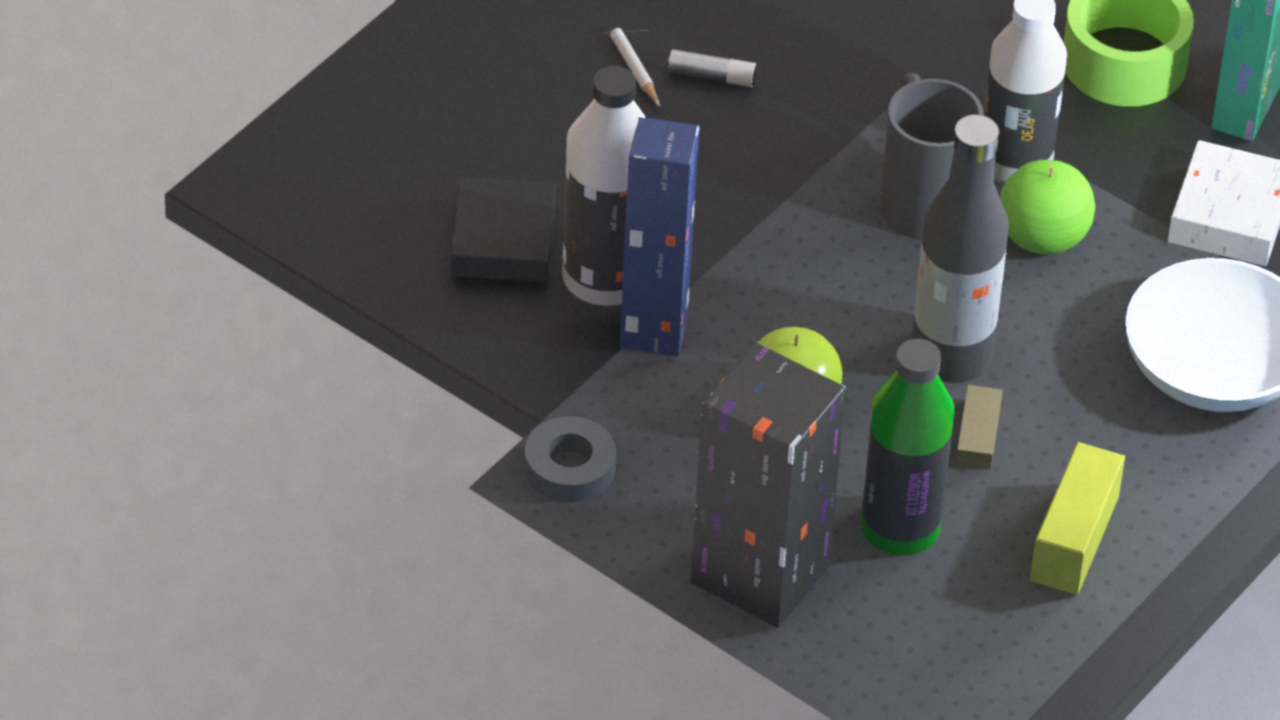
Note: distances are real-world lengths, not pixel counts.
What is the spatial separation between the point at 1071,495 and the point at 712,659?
1.018 meters

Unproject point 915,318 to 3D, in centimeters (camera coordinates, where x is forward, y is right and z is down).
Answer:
(394.1, 19.9, -3.0)

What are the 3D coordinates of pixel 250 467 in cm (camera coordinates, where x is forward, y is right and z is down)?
(493.2, -35.2, 9.7)

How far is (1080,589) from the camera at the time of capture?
3830 millimetres

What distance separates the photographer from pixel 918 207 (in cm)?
402.6

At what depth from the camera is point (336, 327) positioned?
5.050 metres

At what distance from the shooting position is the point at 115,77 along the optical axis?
525.8cm

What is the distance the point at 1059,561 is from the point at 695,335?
1.130 feet

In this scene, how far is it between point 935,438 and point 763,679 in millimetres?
1058

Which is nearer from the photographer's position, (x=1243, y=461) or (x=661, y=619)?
(x=1243, y=461)

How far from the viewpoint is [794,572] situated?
377.3 centimetres

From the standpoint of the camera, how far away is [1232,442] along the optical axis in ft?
12.885

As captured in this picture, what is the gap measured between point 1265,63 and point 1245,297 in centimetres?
19.1

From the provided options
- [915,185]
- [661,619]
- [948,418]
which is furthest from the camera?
[661,619]

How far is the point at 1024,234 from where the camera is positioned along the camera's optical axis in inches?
157.92

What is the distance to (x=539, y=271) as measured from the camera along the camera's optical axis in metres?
4.001

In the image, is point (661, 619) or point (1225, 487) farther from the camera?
point (661, 619)
